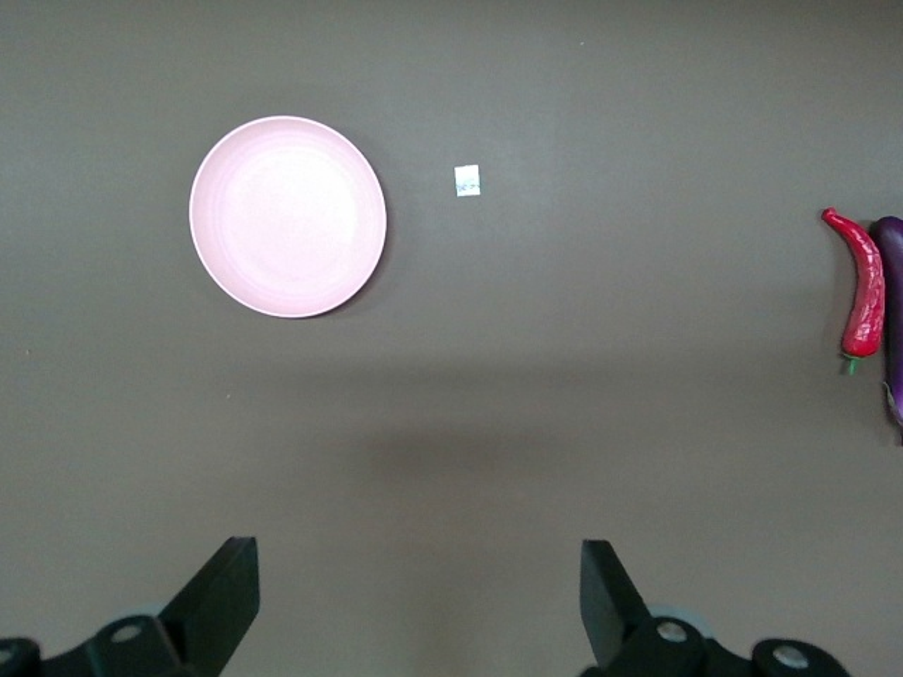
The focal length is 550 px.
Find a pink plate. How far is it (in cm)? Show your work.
Location: (289, 217)
Opposite edges: (216, 144), (360, 289)
Size in pixels = √((360 − 216)² + (289 − 144)²) = 204 px
True size ≈ 20.1 cm
Distance from the camera = focal length × true size ÷ size in pixels = 550 × 20.1 ÷ 204 = 54.2 cm
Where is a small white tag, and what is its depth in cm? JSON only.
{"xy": [469, 179], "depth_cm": 56.1}
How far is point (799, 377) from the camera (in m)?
0.589
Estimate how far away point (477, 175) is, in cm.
56.0
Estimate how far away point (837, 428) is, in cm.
59.6
